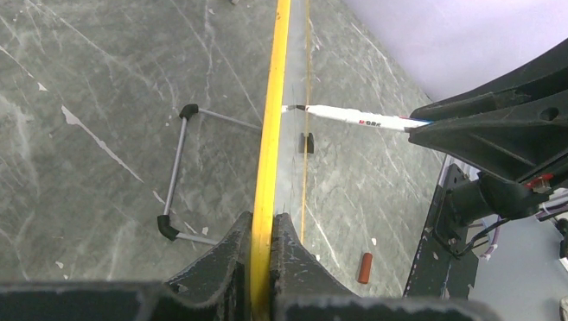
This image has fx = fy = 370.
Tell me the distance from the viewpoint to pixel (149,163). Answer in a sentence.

It's roughly 36.6 centimeters from the lens.

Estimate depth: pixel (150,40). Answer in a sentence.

The camera is 43.6 centimeters from pixel (150,40).

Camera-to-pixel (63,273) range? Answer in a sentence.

I'd estimate 28.4 centimeters.

